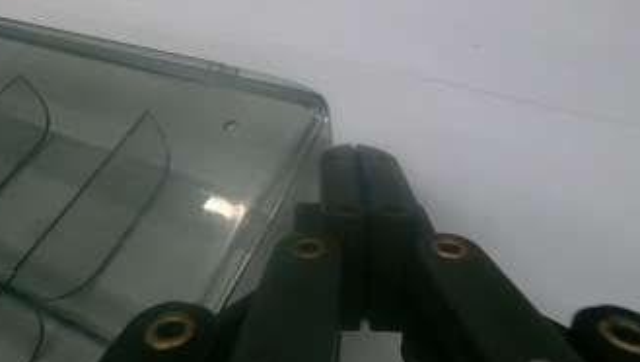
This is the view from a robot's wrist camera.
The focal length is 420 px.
Where along the depth axis is pixel [286, 246], counting from the camera (inches)?
Pixel [286, 246] sits about 2.9 in away.

Depth to pixel [452, 18], please. Answer in inches.
The camera is 7.1 in from pixel [452, 18].

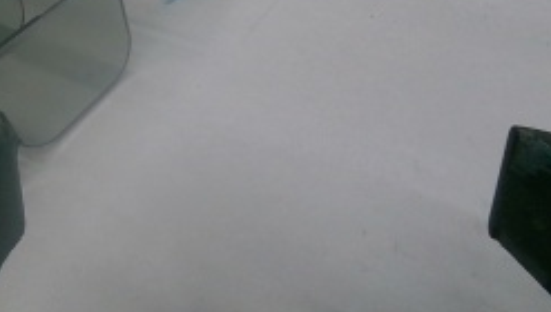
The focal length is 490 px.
Where along the depth axis is pixel [268, 3], counting from the camera (inches)?
Pixel [268, 3] sits about 8.4 in away.

Depth to pixel [451, 190], please. Answer in inches.
The camera is 6.0 in from pixel [451, 190].

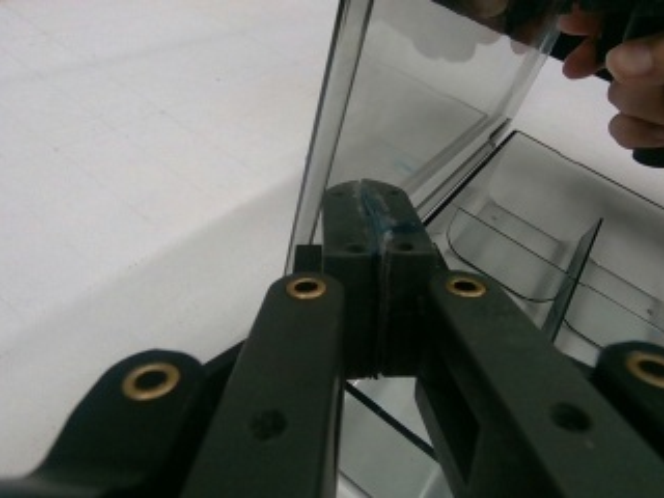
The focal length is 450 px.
Where along the depth axis is pixel [646, 171], counting from the camera (inches)?
Pixel [646, 171] sits about 13.7 in away.

Depth to pixel [3, 436], please. Answer in inches.
The camera is 4.9 in from pixel [3, 436].

